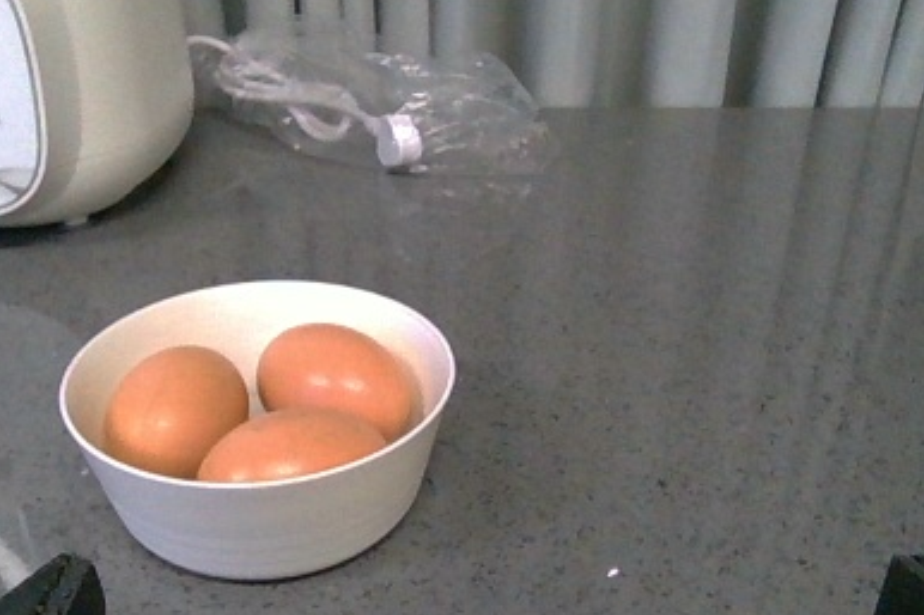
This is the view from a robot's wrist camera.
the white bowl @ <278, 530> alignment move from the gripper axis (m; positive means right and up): -0.039, -0.094
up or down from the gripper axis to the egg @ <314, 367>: down
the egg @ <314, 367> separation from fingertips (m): 0.204
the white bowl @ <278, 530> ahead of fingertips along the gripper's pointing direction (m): 0.122
